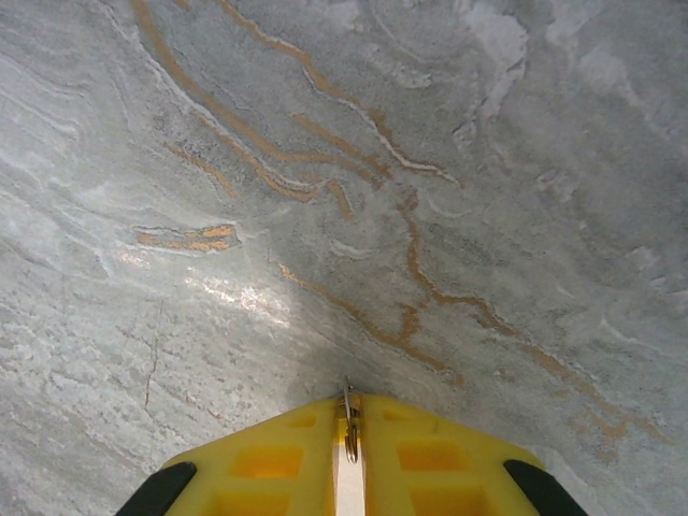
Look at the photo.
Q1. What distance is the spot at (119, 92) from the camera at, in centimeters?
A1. 8.6 centimeters

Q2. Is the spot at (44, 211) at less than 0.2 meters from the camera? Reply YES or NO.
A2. YES

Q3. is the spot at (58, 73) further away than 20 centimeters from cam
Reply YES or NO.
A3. NO

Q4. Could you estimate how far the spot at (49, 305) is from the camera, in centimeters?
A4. 10.4 centimeters

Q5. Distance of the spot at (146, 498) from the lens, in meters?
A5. 0.056 meters

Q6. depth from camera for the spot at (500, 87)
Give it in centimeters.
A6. 7.6 centimeters

